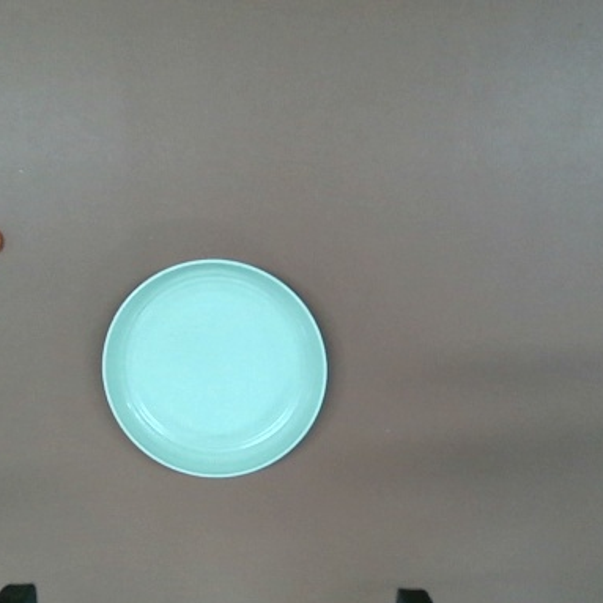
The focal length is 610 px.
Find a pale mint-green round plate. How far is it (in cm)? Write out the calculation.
Pixel: (214, 366)
Endpoints: (103, 368), (326, 368)
Size in the image = 326 - 103 = 223 px
Actual size ≈ 19.8 cm
Distance from the camera = focal length * actual size / size in the image = 610 * 19.8 / 223 = 54.2 cm
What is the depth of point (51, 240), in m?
0.533
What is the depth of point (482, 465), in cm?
58.3
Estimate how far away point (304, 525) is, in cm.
59.9
